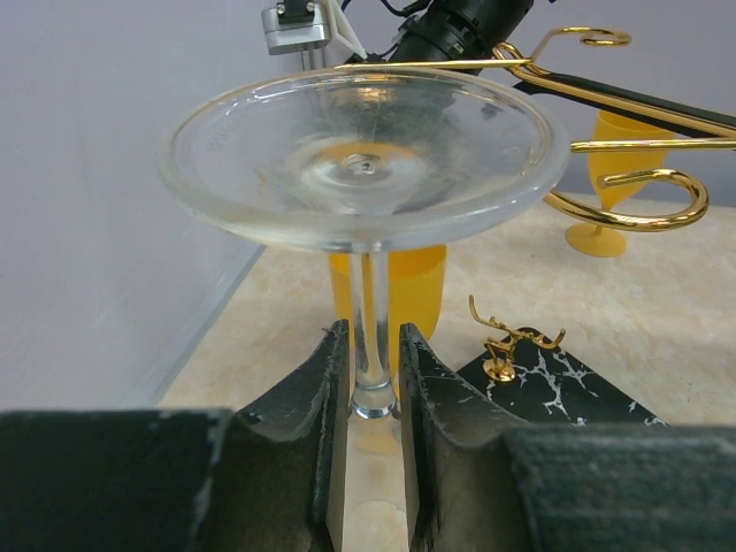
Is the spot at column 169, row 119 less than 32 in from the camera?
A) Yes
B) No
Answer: A) Yes
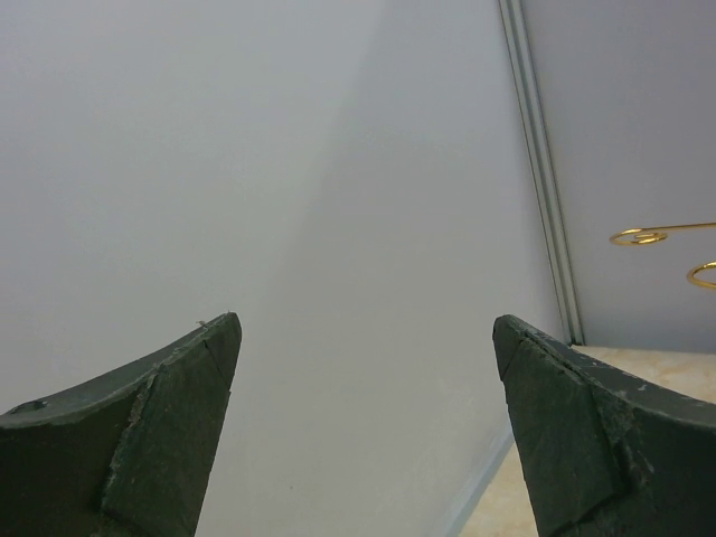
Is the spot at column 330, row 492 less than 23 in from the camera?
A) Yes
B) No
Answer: A) Yes
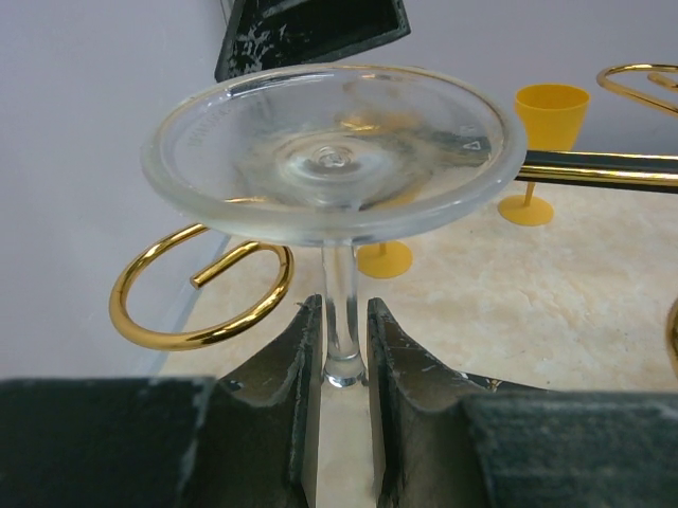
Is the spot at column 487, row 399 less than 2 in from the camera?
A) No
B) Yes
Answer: B) Yes
